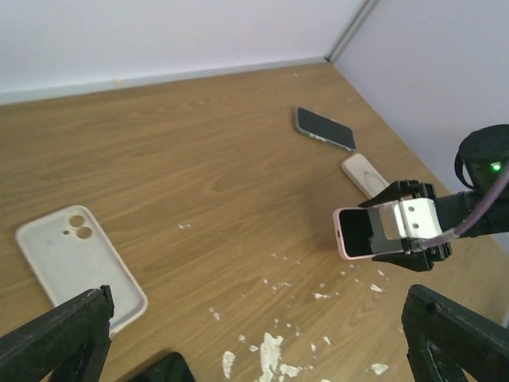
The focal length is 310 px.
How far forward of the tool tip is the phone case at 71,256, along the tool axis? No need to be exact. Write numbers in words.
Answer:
eight inches
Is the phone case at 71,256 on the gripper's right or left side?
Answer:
left
